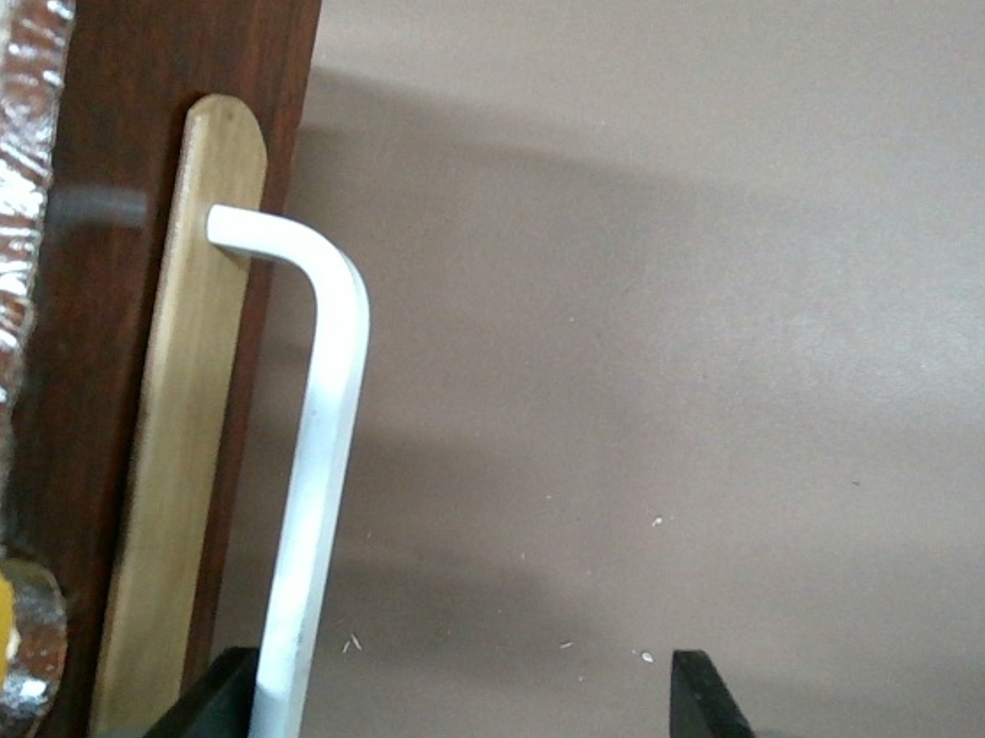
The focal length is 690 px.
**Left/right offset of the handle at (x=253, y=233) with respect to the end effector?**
left 4.2 centimetres

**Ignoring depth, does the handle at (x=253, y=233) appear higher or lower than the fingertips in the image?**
higher

